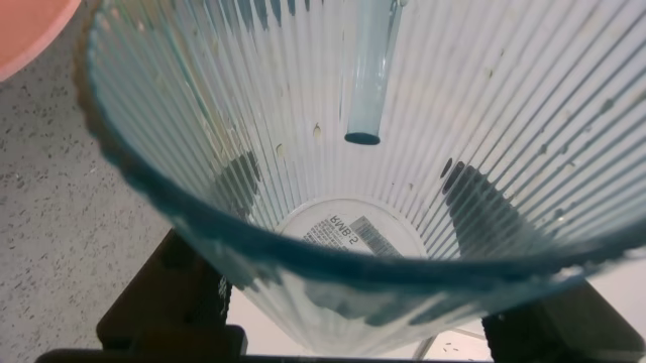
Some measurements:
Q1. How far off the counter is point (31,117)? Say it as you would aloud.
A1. Zero centimetres

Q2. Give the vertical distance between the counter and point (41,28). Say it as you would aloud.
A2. Seven centimetres

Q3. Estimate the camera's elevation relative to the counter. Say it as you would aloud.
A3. Sixteen centimetres

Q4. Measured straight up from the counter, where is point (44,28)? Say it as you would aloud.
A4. Seven centimetres

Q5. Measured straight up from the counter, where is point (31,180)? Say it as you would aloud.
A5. Zero centimetres

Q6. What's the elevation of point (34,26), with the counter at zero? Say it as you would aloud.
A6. Seven centimetres

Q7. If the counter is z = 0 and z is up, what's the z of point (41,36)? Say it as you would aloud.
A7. Seven centimetres

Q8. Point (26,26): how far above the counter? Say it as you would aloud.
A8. Seven centimetres

